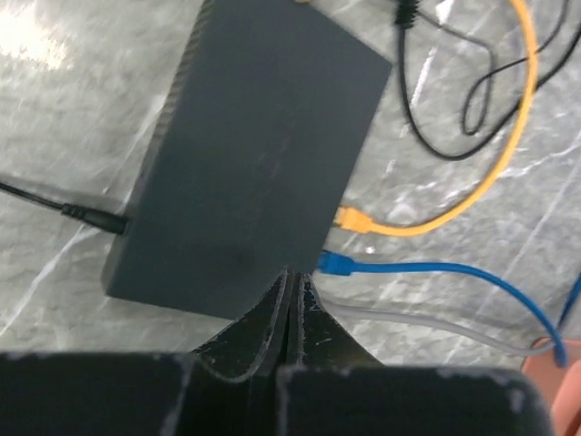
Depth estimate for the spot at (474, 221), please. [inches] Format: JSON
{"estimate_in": 13.1}
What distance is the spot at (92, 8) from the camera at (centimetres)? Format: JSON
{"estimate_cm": 18.8}
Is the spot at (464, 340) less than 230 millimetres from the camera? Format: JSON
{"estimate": false}
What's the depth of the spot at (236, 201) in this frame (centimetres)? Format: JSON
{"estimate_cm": 20.9}
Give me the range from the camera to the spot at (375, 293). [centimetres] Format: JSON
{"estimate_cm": 29.9}
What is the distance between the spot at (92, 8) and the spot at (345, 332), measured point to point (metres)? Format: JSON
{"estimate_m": 0.176}
